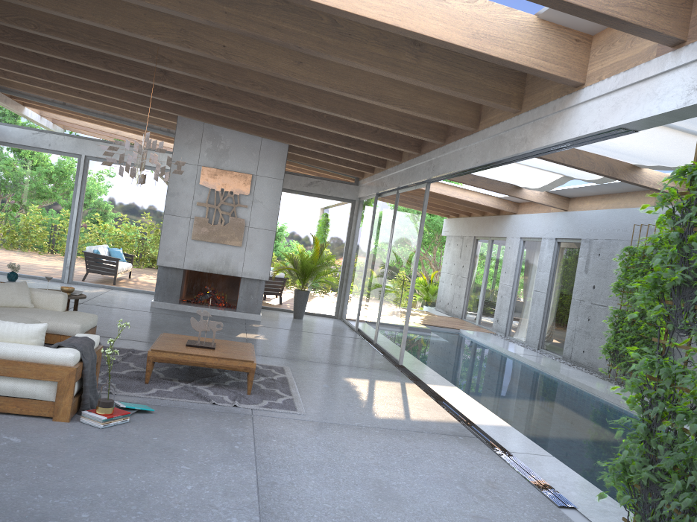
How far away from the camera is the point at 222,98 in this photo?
924 centimetres

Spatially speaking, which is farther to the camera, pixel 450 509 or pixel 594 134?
pixel 594 134

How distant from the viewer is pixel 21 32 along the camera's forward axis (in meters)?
8.79

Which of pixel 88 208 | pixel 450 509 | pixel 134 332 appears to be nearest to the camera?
pixel 450 509

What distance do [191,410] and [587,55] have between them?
14.3 ft

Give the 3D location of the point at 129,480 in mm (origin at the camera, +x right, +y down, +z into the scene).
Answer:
(-1340, 1345, 4045)

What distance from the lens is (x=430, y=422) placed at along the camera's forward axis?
21.6 feet

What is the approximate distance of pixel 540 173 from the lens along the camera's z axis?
12.0 metres

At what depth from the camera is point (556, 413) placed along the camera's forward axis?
325 inches

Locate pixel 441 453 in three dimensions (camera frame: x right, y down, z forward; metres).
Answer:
(0.79, 1.64, 5.60)

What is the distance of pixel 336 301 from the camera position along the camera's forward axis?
14.8 m

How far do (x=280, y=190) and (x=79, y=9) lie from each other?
19.6 feet

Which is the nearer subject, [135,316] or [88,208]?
[135,316]

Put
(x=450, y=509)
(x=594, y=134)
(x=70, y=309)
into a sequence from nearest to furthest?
(x=450, y=509) < (x=594, y=134) < (x=70, y=309)

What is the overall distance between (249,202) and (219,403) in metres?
6.68

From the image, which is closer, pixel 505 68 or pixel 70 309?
pixel 505 68

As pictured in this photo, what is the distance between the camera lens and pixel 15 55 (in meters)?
9.87

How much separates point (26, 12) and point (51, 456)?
18.6ft

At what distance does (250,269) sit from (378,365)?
154 inches

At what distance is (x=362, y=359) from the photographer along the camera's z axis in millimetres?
9819

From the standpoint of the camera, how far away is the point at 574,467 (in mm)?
5981

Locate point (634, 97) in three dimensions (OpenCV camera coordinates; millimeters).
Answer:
(1926, -1106, 4445)

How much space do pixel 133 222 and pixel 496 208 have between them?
876cm
